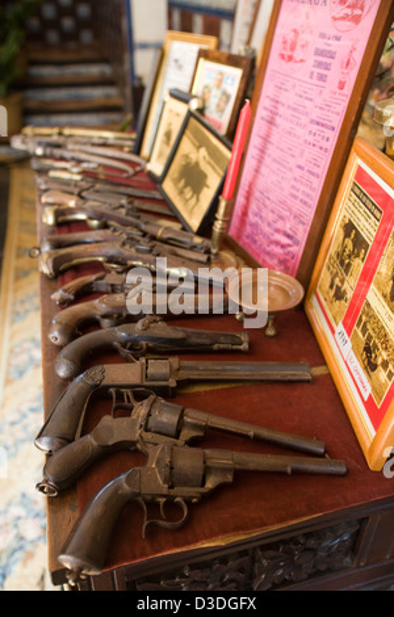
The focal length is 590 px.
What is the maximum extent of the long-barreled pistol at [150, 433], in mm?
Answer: around 279 mm
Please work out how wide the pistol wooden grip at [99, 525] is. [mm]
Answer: around 32 mm
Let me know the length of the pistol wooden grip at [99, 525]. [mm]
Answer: around 110 mm
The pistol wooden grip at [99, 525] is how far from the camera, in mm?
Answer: around 538 mm
